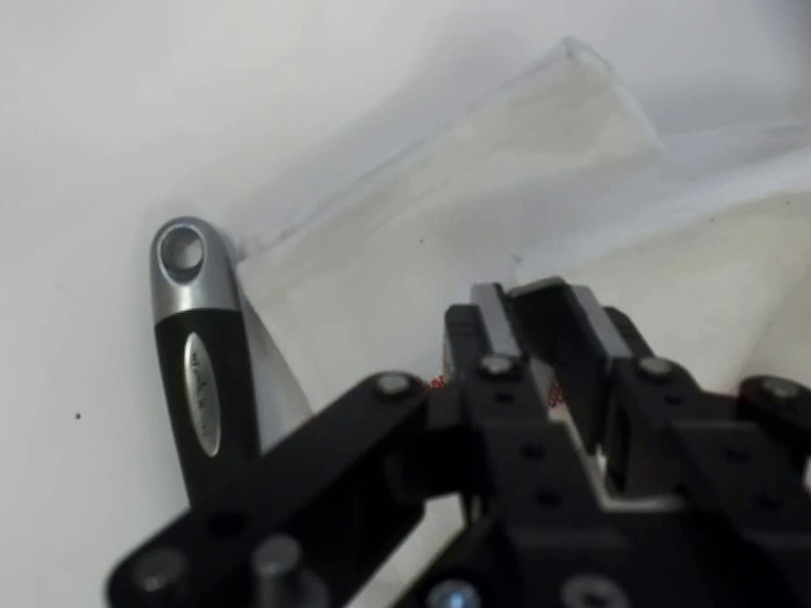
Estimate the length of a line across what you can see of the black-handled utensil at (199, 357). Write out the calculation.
True span ~ 2.7 cm
Edge pixels: (159, 365), (247, 349)
Span in the image = sqrt((247 - 159)**2 + (365 - 349)**2) = 89 px
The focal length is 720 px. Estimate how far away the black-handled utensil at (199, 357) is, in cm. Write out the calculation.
Distance from the camera = focal length * true span / span in the image = 720 * 2.7 / 89 = 21.8 cm
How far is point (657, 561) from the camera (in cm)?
8.2
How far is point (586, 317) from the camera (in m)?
0.15
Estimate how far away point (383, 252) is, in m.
0.23
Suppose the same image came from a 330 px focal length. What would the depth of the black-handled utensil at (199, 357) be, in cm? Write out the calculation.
Distance from the camera = focal length * true span / span in the image = 330 * 2.7 / 89 = 10.0 cm
